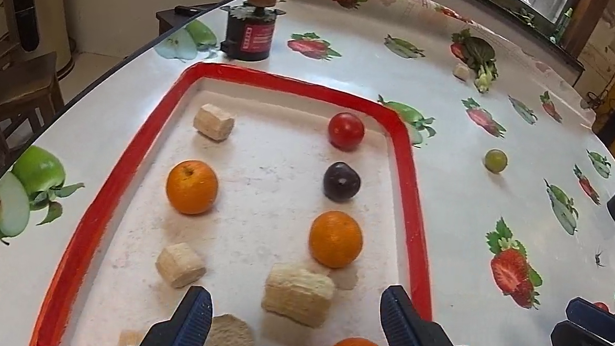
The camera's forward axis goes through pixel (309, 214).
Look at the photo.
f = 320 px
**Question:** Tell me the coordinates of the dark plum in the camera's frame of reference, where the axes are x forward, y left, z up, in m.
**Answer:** (0.226, -0.033, 0.018)

